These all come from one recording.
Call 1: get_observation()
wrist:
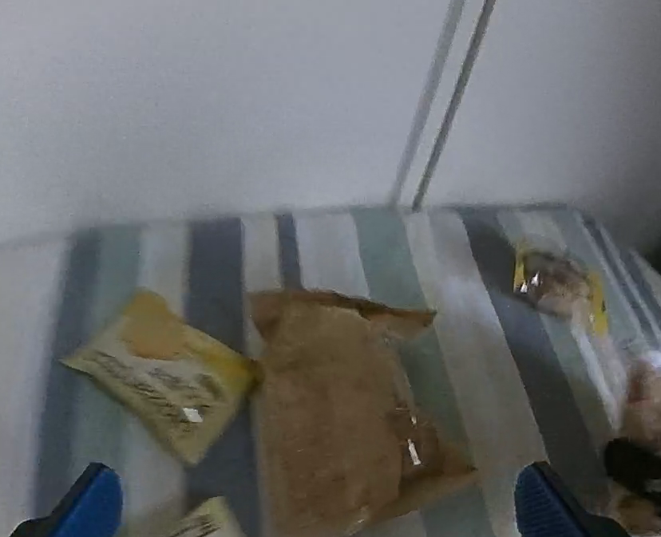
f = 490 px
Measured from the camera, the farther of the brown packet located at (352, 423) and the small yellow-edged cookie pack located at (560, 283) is the small yellow-edged cookie pack.
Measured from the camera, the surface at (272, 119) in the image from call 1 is 24.0 cm away.
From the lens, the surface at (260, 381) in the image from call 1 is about 20.3 cm away.
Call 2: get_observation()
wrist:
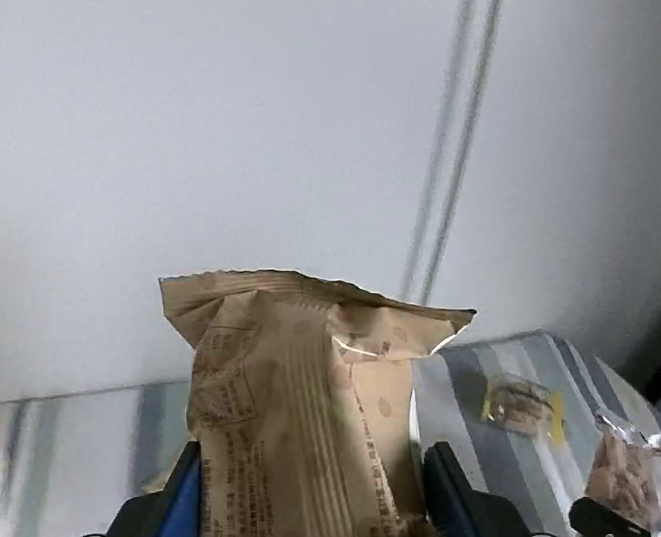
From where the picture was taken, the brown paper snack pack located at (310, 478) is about 9.4 cm away.
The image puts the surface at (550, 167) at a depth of 31.6 cm.
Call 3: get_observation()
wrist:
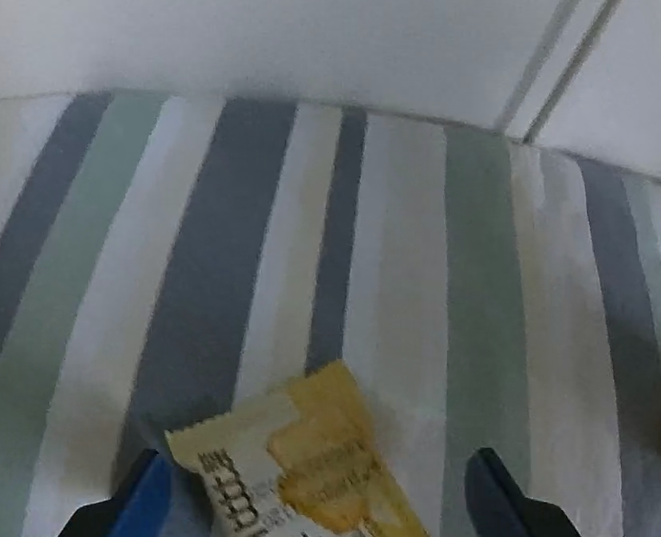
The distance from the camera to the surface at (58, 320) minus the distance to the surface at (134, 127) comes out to -3.9 cm.
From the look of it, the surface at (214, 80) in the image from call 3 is 18.4 cm from the camera.
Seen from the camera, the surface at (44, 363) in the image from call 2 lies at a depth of 28.9 cm.
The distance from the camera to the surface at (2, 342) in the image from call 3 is 10.7 cm.
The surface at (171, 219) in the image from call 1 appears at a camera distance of 26.1 cm.
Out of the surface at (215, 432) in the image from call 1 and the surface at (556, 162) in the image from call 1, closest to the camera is the surface at (215, 432) in the image from call 1.
